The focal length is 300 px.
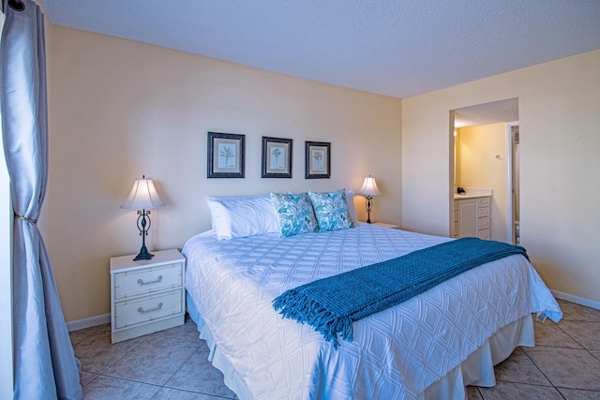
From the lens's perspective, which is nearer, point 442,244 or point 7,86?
point 7,86

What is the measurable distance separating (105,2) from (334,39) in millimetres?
1686

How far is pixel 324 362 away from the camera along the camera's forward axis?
1030 mm

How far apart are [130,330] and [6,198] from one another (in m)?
1.30

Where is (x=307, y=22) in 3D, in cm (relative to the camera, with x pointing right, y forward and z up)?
(5, 226, 135)

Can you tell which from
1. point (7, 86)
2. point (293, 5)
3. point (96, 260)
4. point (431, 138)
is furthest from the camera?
point (431, 138)

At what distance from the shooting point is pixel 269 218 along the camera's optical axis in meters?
2.82

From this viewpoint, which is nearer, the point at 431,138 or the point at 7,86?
the point at 7,86

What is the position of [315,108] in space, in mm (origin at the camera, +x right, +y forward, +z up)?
(189, 3639, 1124)

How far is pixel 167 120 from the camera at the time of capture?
272 centimetres

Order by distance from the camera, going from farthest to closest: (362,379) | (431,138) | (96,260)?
(431,138), (96,260), (362,379)

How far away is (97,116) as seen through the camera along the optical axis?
2.45m

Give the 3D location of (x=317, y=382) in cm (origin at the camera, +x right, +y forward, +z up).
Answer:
(6, 101, -62)

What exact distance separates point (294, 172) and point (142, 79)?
1770 millimetres

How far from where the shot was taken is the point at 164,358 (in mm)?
2037

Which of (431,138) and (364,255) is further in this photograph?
(431,138)

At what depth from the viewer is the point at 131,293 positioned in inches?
86.5

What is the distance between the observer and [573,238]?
296 centimetres

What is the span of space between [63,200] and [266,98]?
208 centimetres

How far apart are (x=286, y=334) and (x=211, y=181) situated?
211 cm

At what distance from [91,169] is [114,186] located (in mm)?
216

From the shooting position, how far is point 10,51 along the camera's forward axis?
4.51 feet

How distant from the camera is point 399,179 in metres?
4.56
